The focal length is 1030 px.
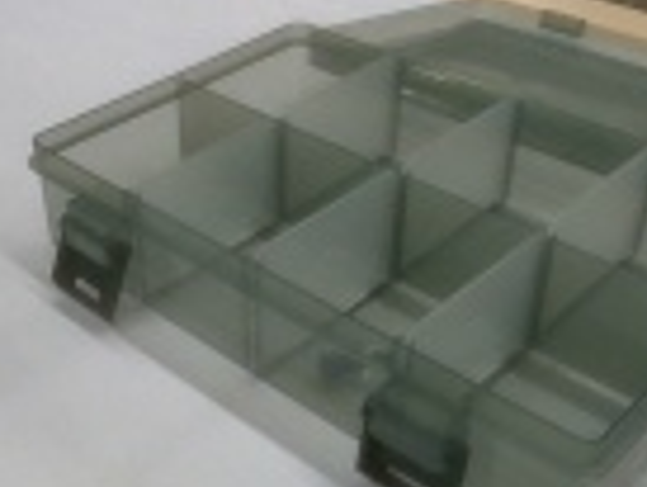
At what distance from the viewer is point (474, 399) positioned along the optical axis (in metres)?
0.226

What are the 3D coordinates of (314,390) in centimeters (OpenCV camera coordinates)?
(-0.3, 3.8, 27.0)

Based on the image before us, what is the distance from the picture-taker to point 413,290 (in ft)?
1.057

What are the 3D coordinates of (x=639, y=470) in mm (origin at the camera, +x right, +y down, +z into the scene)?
(73, 53, 252)

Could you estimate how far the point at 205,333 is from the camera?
0.295 m

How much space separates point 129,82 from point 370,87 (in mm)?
131

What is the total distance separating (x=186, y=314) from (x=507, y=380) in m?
0.091

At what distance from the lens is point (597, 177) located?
1.122ft

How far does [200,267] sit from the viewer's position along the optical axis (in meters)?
0.276

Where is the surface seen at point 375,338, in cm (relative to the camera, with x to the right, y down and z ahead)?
(1.1, 2.2, 24.3)

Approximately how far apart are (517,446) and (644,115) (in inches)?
8.96

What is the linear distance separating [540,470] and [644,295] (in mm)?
64

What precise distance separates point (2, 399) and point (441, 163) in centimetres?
14.9

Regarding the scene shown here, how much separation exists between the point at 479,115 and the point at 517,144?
28 mm

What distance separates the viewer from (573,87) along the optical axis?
434mm

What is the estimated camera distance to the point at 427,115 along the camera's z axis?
376 mm

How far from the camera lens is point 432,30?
0.461m

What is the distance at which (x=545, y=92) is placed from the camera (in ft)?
1.417
